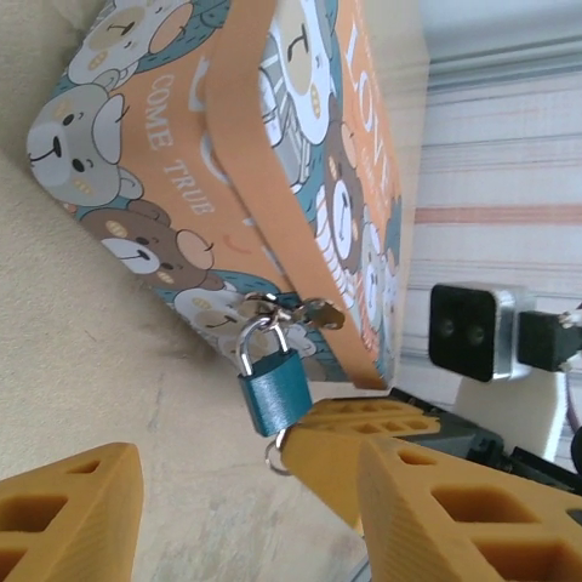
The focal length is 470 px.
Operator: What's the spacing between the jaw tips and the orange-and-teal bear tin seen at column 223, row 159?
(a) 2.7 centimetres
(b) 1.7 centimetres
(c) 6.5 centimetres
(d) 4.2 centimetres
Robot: c
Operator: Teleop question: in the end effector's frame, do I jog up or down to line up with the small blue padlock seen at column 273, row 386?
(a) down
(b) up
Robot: a
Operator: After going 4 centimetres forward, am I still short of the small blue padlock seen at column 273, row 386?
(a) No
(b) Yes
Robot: b
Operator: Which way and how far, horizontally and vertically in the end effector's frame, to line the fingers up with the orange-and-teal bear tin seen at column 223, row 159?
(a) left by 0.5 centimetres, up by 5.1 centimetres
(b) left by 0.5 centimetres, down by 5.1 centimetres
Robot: a
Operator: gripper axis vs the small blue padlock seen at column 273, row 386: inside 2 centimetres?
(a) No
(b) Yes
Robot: a
